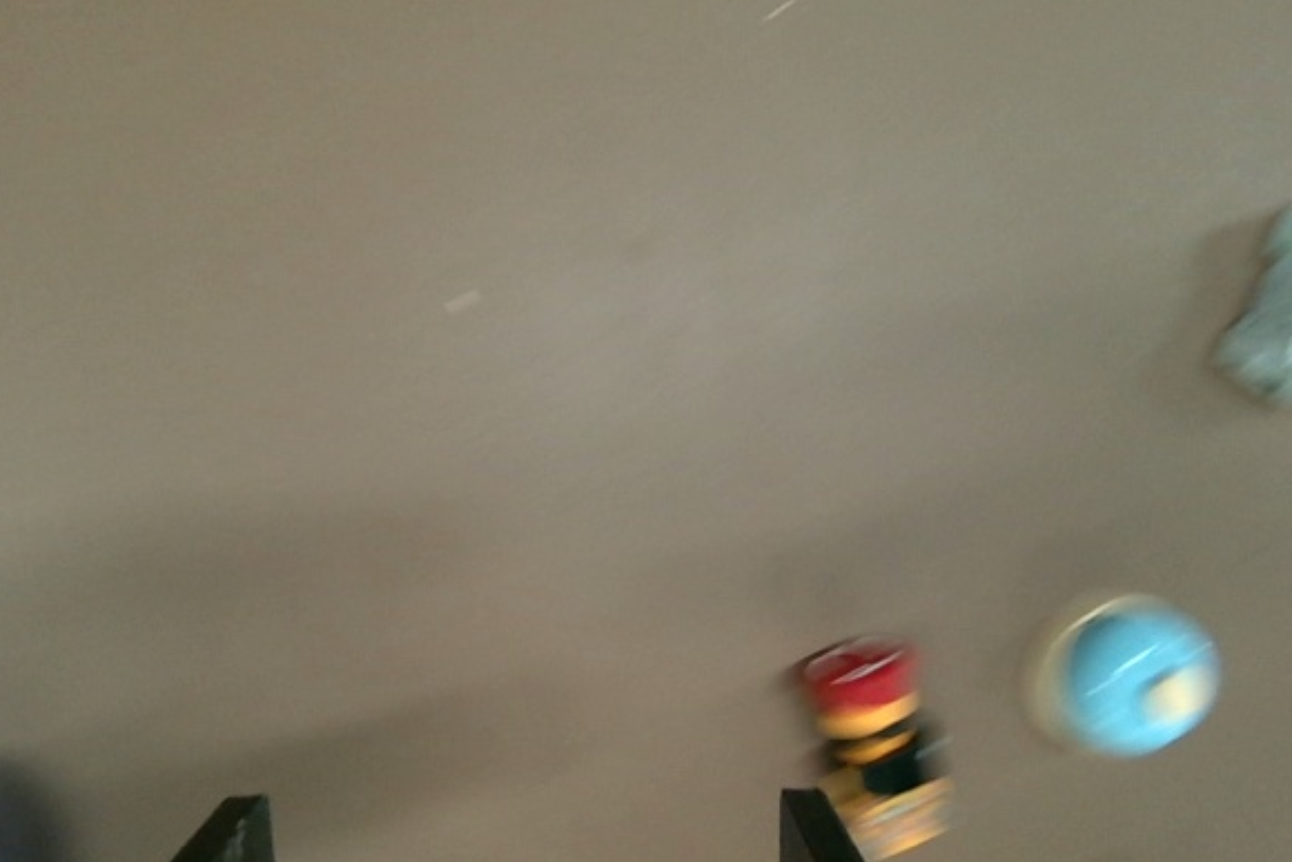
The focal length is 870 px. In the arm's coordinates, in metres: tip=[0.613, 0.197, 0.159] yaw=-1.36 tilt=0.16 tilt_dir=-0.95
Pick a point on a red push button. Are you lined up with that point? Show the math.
Red push button: at (865, 725)
Going straight down, the gripper lands at: (487, 629)
Error right in the picture: about 0.142 m
Error up in the picture: about -0.039 m
Picture right, in the arm's axes = (cos(yaw), sin(yaw)) = (cos(-1.36), sin(-1.36)) = (0.209, -0.978)
Picture up, in the arm's axes = (-sin(yaw), cos(yaw)) = (0.978, 0.209)
Move = error right * picture right + error up * picture up = 0.142 * (0.209, -0.978) + (-0.039) * (0.978, 0.209) = (-0.008, -0.147) m
Target = tip + move = (0.613, 0.197) + (-0.008, -0.147) = (0.605, 0.050) m
Length of the move = sqrt((-0.008)^2 + (-0.147)^2) = 0.147 m
Lined up (within 0.02 m)? 0.147 >= 0.02, so no
